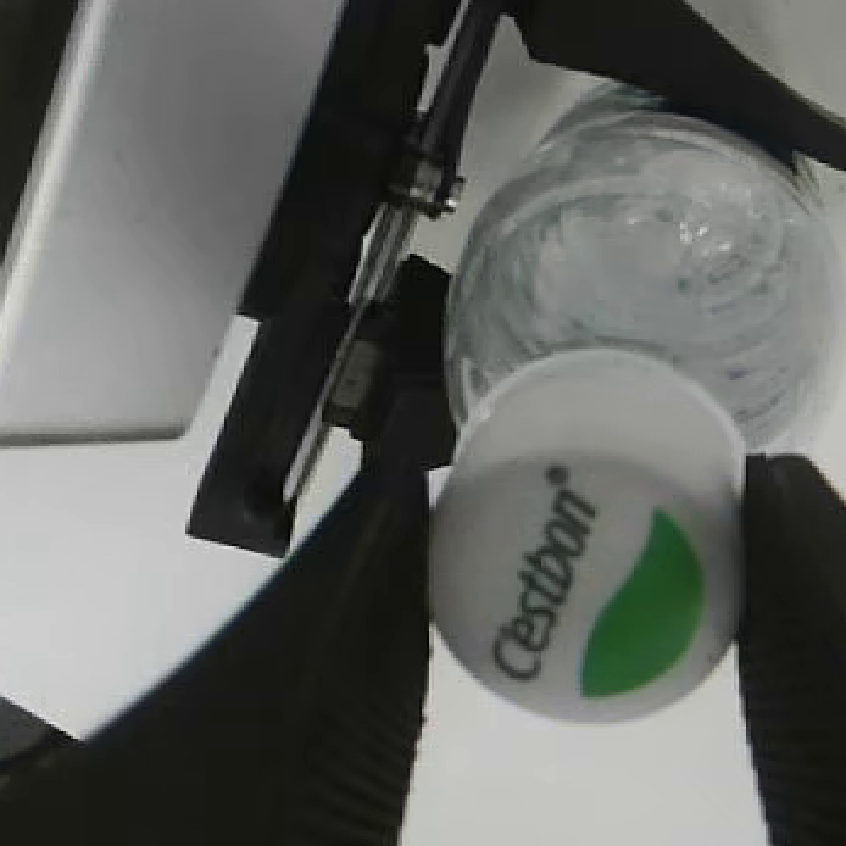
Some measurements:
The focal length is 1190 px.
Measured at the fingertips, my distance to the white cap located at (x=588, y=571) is 6 mm.
